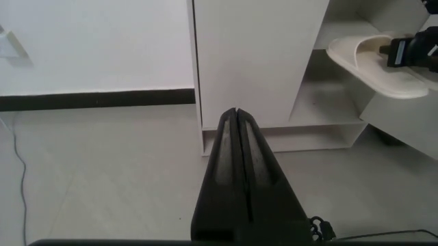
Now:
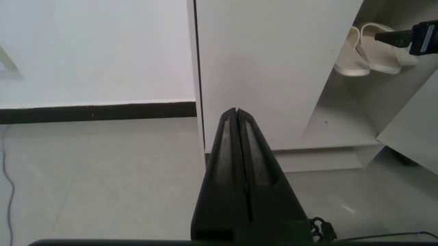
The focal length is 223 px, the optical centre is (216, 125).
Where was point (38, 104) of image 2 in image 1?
[46, 92]
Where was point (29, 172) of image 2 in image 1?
[39, 153]
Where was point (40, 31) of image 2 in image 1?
[51, 20]
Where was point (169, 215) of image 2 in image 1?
[170, 189]
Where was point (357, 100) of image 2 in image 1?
[342, 84]
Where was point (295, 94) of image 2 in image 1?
[282, 71]
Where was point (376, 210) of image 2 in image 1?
[360, 184]
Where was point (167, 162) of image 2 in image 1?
[167, 143]
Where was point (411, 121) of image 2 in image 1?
[387, 98]
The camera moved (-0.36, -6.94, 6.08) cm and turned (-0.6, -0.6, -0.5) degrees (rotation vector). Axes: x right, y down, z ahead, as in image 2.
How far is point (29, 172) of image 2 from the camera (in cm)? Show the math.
Same point in image 1: (39, 153)
Lens distortion: small
Corrected for the turn = (39, 153) rotated by (0.6, 0.6, 0.5) degrees = (43, 149)
Parallax in y = 149 - 172 = -23 px
Pixels from centre = 149 - 125 = 24 px
Depth = (focal length * move down - pixels from centre * move ahead) / parallax = (223 * (-6.94) - 24 * 6.08) / (-23) = (-1547.62 - 145.92) / (-23) = -1693.54 / (-23) = 73.6 cm
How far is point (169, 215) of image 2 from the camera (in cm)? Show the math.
Same point in image 1: (170, 189)
Lens distortion: small
Corrected for the turn = (170, 189) rotated by (0.6, 0.6, 0.5) degrees = (172, 186)
Parallax in y = 186 - 215 = -29 px
Pixels from centre = 186 - 125 = 61 px
Depth = (focal length * move down - pixels from centre * move ahead) / parallax = (223 * (-6.94) - 61 * 6.08) / (-29) = (-1547.62 - 370.88) / (-29) = -1918.5 / (-29) = 66.2 cm
